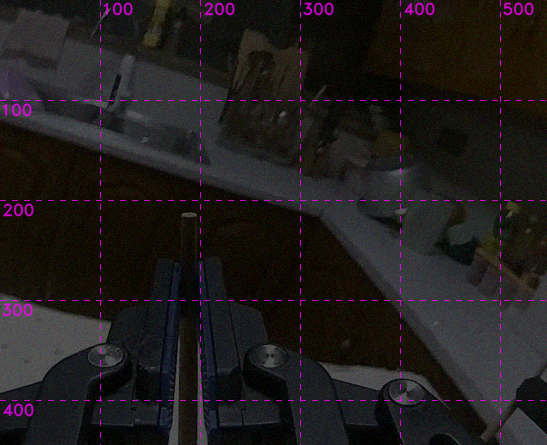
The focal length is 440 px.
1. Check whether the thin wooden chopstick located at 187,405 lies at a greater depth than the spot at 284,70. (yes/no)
no
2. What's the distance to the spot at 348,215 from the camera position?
1.33 m
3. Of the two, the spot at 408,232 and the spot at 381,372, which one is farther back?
the spot at 408,232
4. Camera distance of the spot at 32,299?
1.20 m
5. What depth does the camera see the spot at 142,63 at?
1.50 m
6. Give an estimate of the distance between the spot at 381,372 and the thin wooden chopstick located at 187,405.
0.57 m
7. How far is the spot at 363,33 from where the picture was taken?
1.85 m
